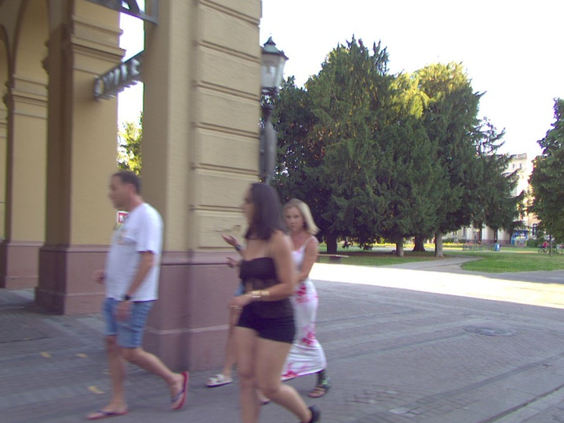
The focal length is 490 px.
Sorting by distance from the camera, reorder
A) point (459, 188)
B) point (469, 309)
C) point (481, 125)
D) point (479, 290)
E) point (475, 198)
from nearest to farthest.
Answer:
1. point (469, 309)
2. point (479, 290)
3. point (459, 188)
4. point (475, 198)
5. point (481, 125)

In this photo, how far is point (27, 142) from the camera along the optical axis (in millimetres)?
10807

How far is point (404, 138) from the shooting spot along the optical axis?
3192 cm

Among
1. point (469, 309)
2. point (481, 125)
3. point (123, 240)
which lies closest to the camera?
point (123, 240)

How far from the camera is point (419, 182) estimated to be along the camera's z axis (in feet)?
100

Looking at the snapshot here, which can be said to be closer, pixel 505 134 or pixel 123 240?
pixel 123 240

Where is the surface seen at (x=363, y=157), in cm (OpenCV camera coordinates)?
(498, -311, 3066)

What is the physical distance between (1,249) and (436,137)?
26.8m

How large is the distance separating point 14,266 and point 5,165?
229 cm

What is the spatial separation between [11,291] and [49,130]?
3527mm

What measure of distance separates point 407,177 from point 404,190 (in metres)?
0.93

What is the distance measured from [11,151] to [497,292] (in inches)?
478

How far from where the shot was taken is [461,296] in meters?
12.0

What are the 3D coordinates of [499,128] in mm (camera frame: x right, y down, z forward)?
(15497, -5635, 36282)

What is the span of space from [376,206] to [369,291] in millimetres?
17375

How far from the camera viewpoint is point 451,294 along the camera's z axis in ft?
40.4

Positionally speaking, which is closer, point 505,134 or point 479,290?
point 479,290

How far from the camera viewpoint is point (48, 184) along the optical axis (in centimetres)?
833

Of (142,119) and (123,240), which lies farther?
(142,119)

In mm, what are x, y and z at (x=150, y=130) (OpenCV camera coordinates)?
(-1412, -834, 5272)

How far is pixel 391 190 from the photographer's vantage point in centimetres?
3083

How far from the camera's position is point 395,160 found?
2969 cm

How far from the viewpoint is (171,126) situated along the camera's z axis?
16.4 feet
